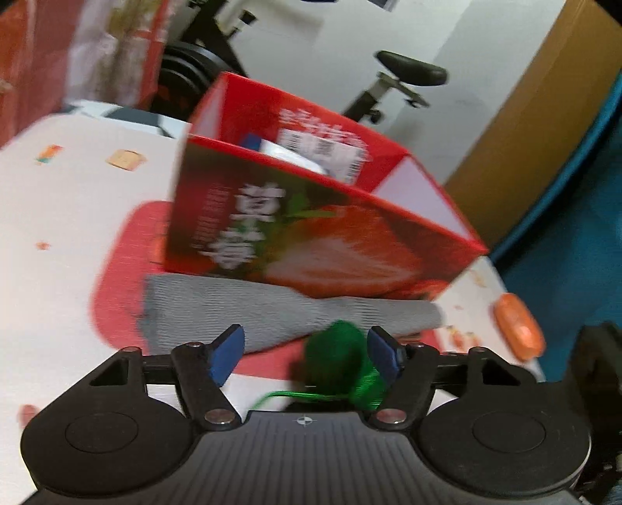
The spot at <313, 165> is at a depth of 38.2 cm.
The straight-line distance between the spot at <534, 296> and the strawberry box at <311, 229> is 61.3 cm.
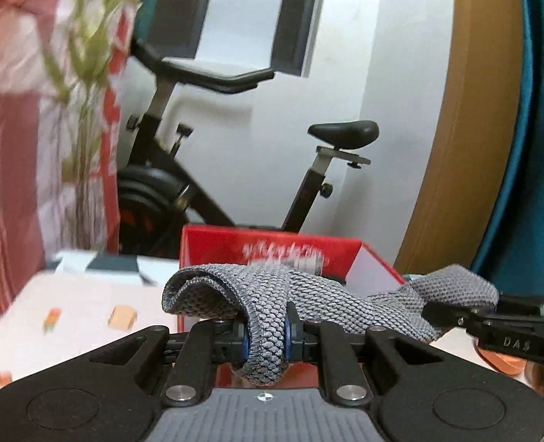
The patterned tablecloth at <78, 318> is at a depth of 33.7 cm.
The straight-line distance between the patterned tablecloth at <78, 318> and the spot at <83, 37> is 51.1 cm.
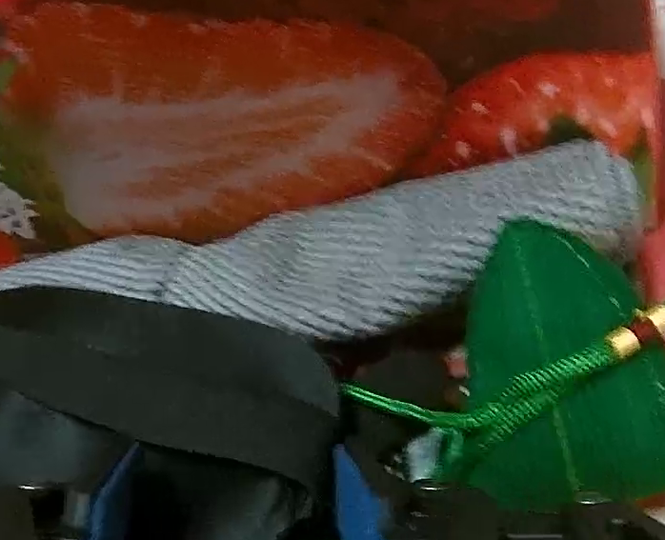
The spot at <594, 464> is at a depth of 14.2 cm.
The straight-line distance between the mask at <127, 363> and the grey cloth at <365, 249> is 7.5 cm.
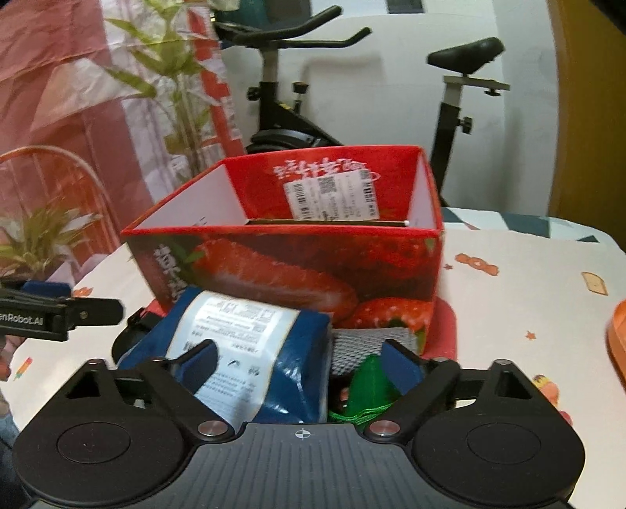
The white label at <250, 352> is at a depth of 19.3 cm.
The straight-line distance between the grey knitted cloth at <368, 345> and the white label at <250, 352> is 8.6 cm.
